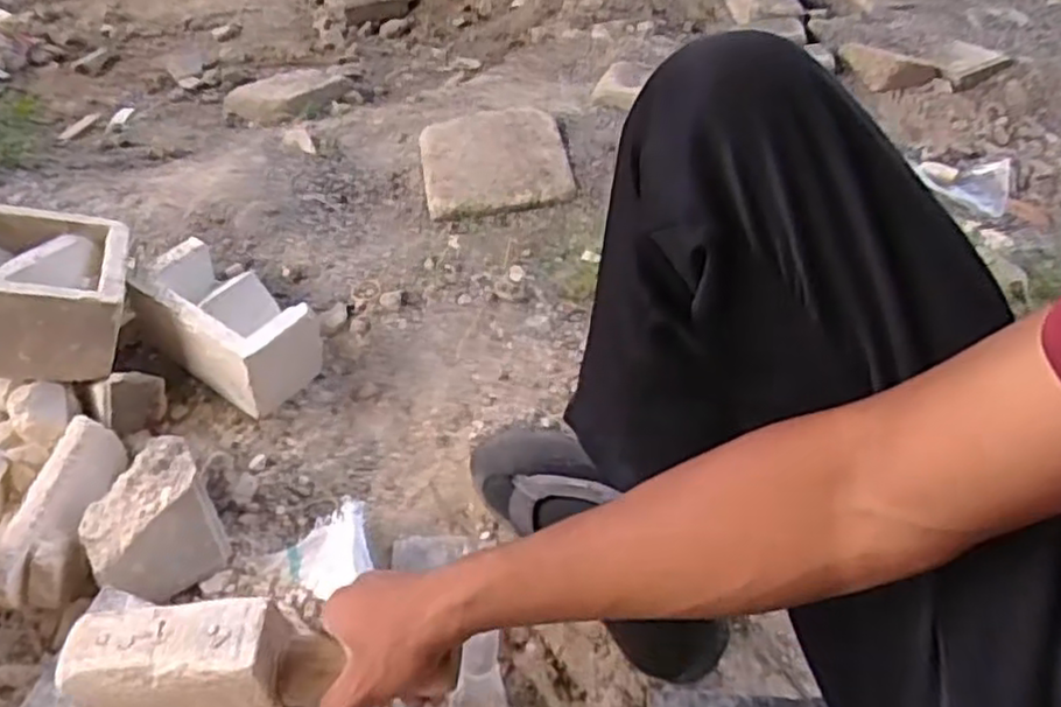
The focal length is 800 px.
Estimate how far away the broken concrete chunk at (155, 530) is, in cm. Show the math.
Opposite edges: (148, 441), (205, 579)
Physical span ≈ 13.4 cm
Span in pixels = √((205 - 148)² + (579 - 441)²) = 149 px
Depth = focal length × physical span / span in pixels = 800 × 13.4 / 149 = 71.9 cm
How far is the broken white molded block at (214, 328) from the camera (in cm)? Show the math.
Opposite edges: (138, 267), (302, 389)
Physical span ≈ 23.0 cm
Span in pixels = √((302 - 138)² + (389 - 267)²) = 204 px
Depth = focal length × physical span / span in pixels = 800 × 23.0 / 204 = 90.2 cm
